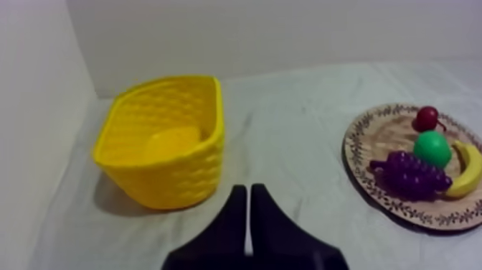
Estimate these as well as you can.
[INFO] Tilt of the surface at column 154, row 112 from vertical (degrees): 8 degrees
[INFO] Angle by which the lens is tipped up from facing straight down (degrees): 52 degrees
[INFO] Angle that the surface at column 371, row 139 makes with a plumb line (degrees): 82 degrees
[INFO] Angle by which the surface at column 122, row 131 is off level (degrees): 80 degrees
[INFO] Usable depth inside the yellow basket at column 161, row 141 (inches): 4.5 in
